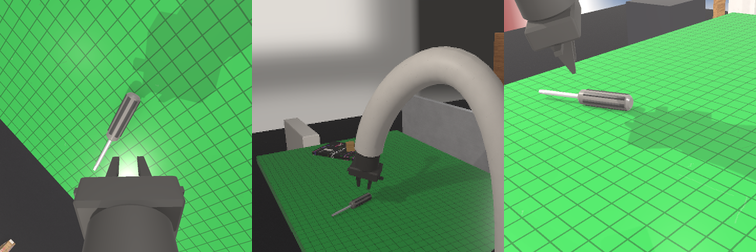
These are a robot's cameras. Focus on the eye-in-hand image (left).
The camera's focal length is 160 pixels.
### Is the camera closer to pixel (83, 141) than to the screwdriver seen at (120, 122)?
Nope.

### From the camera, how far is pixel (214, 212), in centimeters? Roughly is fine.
Pixel (214, 212) sits 25 centimeters from the camera.

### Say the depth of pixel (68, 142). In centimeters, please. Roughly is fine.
From the viewpoint of this photo, pixel (68, 142) is 28 centimeters away.

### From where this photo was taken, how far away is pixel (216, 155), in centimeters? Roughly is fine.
From where the picture was taken, pixel (216, 155) is about 22 centimeters away.

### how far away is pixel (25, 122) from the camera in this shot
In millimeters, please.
Pixel (25, 122) is at a depth of 285 millimeters.

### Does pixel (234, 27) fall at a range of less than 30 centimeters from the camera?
Yep.

